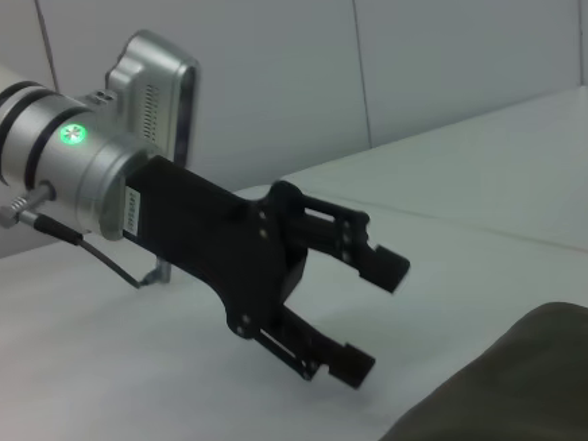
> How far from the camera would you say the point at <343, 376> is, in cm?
43.5
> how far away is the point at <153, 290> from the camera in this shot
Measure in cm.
68.2
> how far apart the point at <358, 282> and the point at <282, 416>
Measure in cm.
19.0
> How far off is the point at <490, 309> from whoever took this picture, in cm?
54.0
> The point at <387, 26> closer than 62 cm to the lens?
No.
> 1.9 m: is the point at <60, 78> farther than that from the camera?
No.
